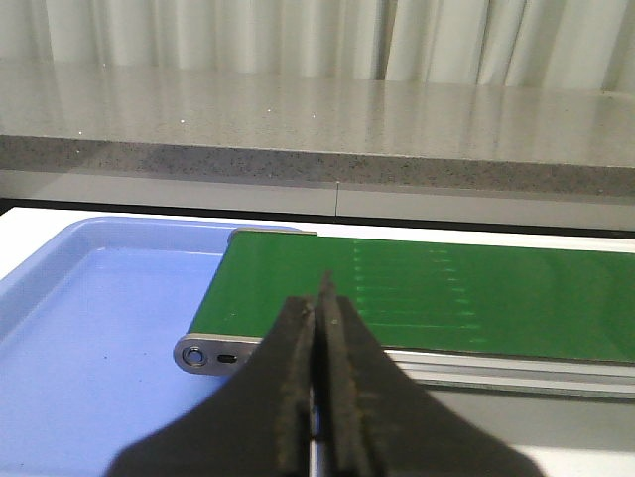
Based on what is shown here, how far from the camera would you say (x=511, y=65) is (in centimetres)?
113.9

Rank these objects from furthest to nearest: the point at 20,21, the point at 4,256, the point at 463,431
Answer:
the point at 20,21, the point at 4,256, the point at 463,431

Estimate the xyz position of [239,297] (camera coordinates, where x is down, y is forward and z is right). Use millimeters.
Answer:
(58, 349, -57)

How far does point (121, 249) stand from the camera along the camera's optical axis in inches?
21.11

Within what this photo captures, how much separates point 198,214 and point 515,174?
0.406 metres

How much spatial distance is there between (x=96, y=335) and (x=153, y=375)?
0.073 metres

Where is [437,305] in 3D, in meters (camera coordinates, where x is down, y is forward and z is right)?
(0.064, 0.353, 0.086)

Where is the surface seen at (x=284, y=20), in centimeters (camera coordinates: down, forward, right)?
(-45.7, 114.1, -8.0)

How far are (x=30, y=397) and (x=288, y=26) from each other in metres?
0.995

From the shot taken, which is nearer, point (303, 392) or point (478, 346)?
point (303, 392)

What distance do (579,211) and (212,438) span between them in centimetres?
66.2

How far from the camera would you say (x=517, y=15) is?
1090mm

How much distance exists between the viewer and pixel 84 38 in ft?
3.730

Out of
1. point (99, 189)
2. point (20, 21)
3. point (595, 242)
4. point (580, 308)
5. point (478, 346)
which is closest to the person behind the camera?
point (478, 346)

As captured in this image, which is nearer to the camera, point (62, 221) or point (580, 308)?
point (580, 308)

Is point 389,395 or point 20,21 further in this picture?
point 20,21

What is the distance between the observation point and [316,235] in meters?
0.444

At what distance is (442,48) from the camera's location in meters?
1.134

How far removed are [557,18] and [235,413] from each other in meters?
1.292

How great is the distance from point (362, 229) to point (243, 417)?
1.837ft

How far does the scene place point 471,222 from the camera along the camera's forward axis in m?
0.637

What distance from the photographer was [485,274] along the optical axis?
394mm

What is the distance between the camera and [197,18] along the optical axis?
3.668 ft
